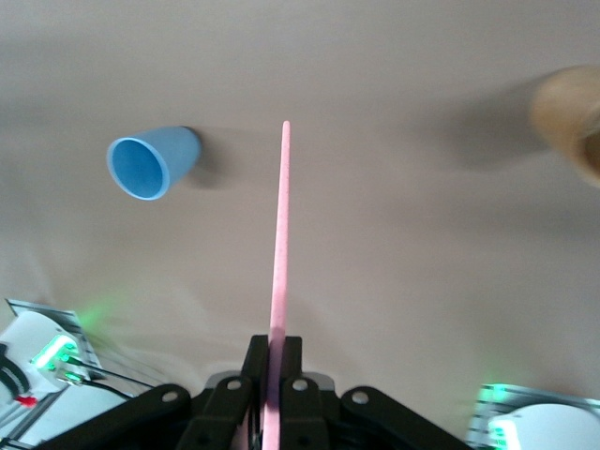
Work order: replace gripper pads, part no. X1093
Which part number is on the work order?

The part number is X1093.

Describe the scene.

A black gripper holds a long, thin pink stick upright in the middle of the view. A blue cup lies on its side at the upper left and a tan cup-like object is partly visible at the upper right, both on a plain greyish surface. White equipment with green lights shows in the two lower corners.

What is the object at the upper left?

It is a blue cup lying on its side.

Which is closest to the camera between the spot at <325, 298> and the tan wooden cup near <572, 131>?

tan wooden cup near <572, 131>

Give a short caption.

Gripper holding a pink stick near two cups

